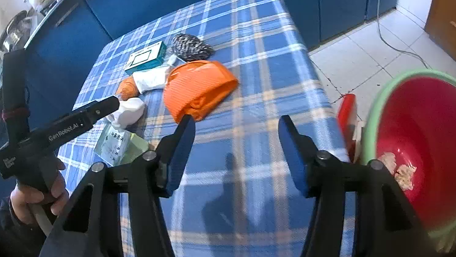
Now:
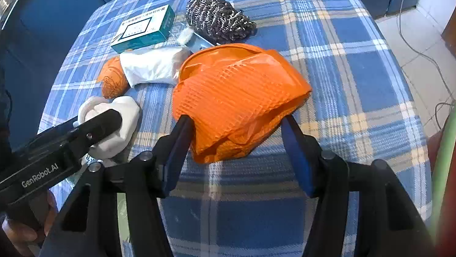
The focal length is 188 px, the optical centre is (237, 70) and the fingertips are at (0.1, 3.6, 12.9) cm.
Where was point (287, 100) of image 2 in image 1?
[219, 85]
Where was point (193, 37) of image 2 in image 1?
[177, 60]
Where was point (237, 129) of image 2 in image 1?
[193, 100]
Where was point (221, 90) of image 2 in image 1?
[187, 83]
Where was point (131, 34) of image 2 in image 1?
[138, 61]
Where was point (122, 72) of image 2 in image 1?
[135, 85]
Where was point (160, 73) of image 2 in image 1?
[158, 82]
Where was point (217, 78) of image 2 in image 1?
[185, 78]
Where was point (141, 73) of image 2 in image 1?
[147, 83]
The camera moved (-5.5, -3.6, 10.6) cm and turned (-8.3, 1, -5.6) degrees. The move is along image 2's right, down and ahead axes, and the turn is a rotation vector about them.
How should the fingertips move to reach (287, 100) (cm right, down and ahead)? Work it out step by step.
Match in image 1: (219, 85)
Lens distortion: small
Without the rotation = (219, 85) rotated by (8.3, -1, 5.6) degrees = (216, 56)
Disparity in x = 216 − 287 = -71 px
Pixels from centre = 216 − 237 = -21 px
Depth = (focal length × move right − pixels from centre × move ahead) ÷ disparity = (188 × (-5.5) − (-21) × 10.6) ÷ (-71) = (-1034 − (-222.6)) ÷ (-71) = -811.4 ÷ (-71) = 11.4 cm
Right of the camera = (x − centre x) × depth ÷ focal length = (287 − 237) × 11.4 ÷ 188 = 3.0 cm
Down from the camera = (y − centre y) × depth ÷ focal length = (100 − 70) × 11.4 ÷ 188 = 1.8 cm
From the fingertips = (right, down, depth) − fingertips = (3.0, 1.8, 11.4) − (0.1, 3.6, 12.9) = (2.9, -1.8, -1.5) cm
Would closing now pinch that exact spot? no
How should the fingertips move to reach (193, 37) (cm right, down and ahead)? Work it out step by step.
Match in image 1: (177, 60)
Lens distortion: too large to triangulate
Depth by eye ≈ 18.2 cm
Right of the camera = (x − centre x) × depth ÷ focal length = (193 − 237) × 18.2 ÷ 188 = -4.3 cm
Down from the camera = (y − centre y) × depth ÷ focal length = (37 − 70) × 18.2 ÷ 188 = -3.2 cm
From the fingertips = (right, down, depth) − fingertips = (-4.3, -3.2, 18.2) − (0.1, 3.6, 12.9) = (-4.4, -6.8, 5.3) cm
Would closing now pinch that exact spot? no
